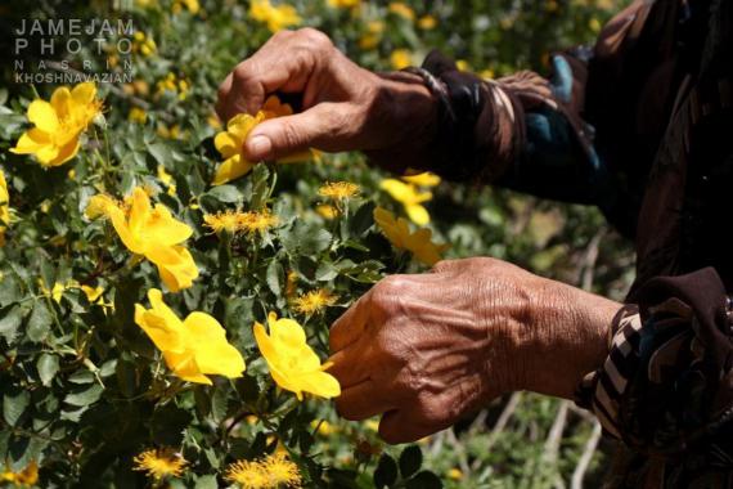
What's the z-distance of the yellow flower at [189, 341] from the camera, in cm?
88.0 cm from the camera.
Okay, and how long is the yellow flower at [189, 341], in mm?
It's 65 mm long.
